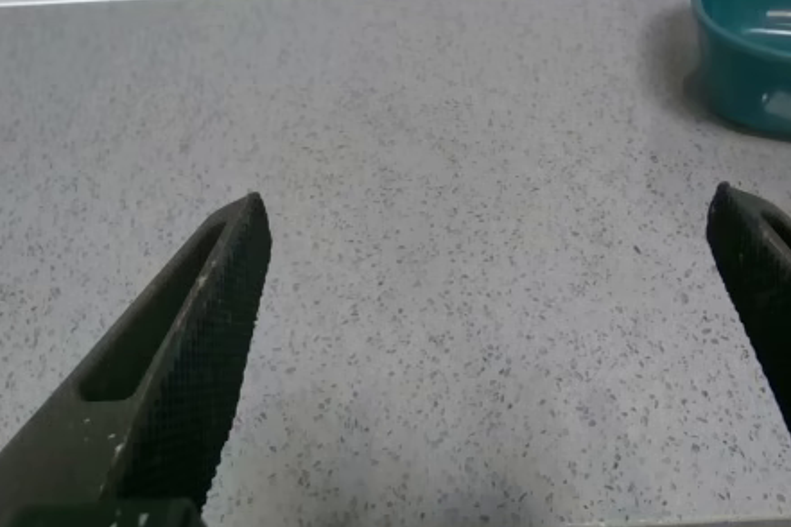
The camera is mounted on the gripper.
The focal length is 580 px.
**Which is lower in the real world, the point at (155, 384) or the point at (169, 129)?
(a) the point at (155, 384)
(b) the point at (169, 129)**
b

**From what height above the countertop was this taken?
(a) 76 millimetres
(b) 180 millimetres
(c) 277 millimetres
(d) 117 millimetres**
c

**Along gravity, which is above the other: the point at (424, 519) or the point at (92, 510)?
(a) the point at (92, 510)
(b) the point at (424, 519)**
a

